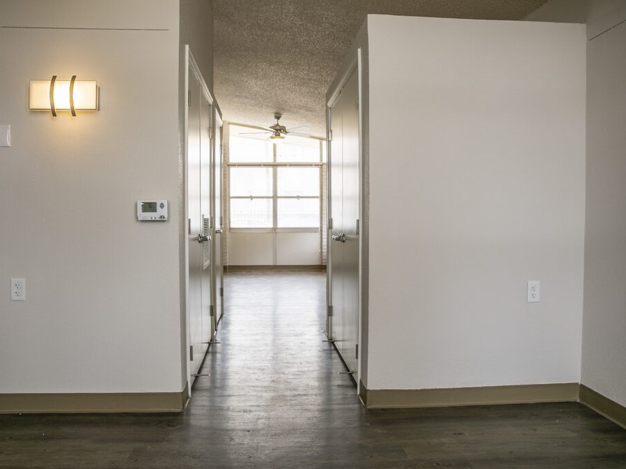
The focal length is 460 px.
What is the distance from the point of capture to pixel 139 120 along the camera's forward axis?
99.5 inches

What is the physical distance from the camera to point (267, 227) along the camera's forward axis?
987 cm

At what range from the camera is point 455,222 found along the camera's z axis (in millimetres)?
2695

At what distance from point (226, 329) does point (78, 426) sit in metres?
2.19

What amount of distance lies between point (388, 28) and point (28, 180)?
2163 millimetres

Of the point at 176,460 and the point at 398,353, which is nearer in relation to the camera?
the point at 176,460

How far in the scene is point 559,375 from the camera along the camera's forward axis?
9.21 ft

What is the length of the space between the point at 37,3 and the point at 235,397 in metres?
2.50

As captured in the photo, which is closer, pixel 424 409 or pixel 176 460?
pixel 176 460

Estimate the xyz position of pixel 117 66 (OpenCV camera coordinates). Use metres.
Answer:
(-1.08, -0.93, 2.52)

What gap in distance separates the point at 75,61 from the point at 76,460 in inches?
80.1

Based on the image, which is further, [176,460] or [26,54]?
[26,54]

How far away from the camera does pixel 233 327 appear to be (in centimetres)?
460

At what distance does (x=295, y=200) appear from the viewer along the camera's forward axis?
32.7 feet

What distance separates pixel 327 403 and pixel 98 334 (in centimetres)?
137

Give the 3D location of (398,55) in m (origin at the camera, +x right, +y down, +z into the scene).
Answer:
(0.48, -1.00, 2.61)

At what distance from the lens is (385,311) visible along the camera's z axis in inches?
105

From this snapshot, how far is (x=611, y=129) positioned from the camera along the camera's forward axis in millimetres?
2569

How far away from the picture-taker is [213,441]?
2246 millimetres

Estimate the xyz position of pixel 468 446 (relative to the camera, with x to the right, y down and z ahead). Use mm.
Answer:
(740, 1014, 2235)

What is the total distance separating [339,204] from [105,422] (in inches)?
86.2
